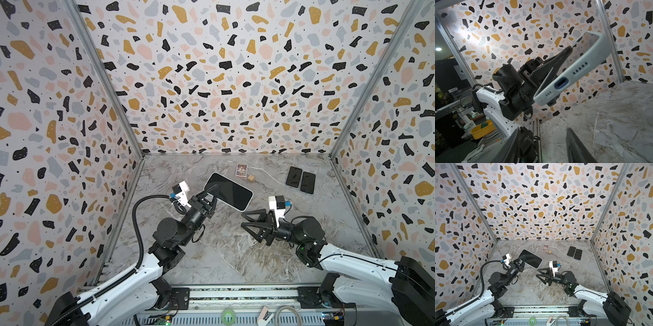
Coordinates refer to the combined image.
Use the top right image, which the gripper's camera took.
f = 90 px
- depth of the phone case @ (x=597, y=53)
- about 52 millimeters
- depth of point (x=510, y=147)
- about 68 millimeters
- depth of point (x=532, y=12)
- about 650 millimeters
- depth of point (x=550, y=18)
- about 662 millimeters
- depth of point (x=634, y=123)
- about 380 millimeters
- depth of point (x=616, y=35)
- about 643 millimeters
